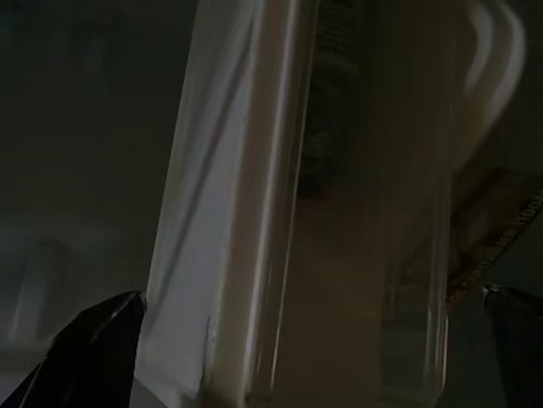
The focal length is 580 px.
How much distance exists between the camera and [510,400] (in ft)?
0.320

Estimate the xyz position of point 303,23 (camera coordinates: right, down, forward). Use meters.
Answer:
(0.007, -0.038, 0.123)

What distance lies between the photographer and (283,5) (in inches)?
4.83

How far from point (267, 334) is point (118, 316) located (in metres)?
0.027

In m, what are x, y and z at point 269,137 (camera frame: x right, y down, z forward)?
(0.000, -0.013, 0.116)

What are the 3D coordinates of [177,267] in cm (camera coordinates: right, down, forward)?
(-2.4, 1.6, 14.5)

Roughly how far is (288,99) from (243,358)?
52 mm

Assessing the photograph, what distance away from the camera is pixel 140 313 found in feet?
0.347

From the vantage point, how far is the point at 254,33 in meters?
0.123

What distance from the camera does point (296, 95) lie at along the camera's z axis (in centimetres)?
12.0

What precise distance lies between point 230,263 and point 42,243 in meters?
0.225

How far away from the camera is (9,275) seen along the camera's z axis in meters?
0.289

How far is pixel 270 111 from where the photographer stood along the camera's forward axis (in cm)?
11.8

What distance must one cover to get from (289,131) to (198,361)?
0.049 meters

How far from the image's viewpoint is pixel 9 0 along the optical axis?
39.7 centimetres

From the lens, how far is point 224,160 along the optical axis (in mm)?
124
